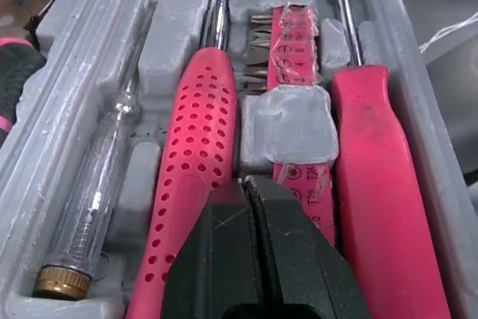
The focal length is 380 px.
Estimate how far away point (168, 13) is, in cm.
14.9
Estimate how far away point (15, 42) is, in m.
0.14
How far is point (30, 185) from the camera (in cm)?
10.2
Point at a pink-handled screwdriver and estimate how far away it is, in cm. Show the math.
Pixel: (380, 181)
Endpoints: (336, 167), (409, 149)
Apparent size = √((409 − 336)² + (167 − 149)²) = 75 px
Actual size ≈ 2.0 cm
Depth = focal length × actual size ÷ apparent size = 380 × 2.0 ÷ 75 = 10.1 cm
